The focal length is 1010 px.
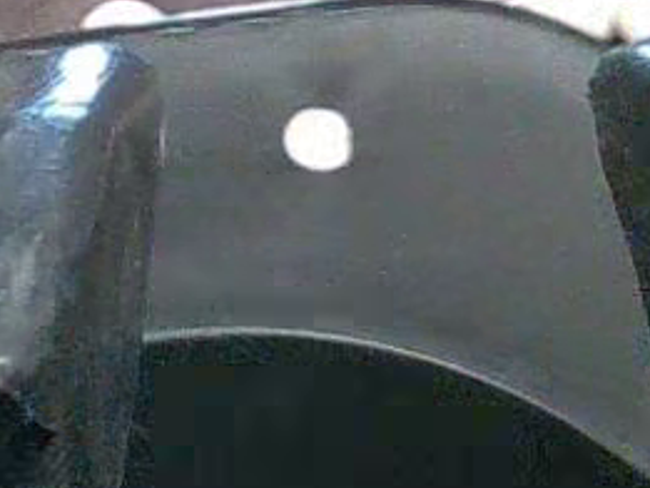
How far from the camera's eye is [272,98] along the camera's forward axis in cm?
34.1

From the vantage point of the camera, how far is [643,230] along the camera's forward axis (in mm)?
95

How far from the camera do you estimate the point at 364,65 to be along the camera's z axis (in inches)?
13.45

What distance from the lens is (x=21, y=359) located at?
0.190ft

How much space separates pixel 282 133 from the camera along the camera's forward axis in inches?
13.24

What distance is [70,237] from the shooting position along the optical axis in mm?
65

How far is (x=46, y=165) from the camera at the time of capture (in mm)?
70

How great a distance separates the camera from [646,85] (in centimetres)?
9.2
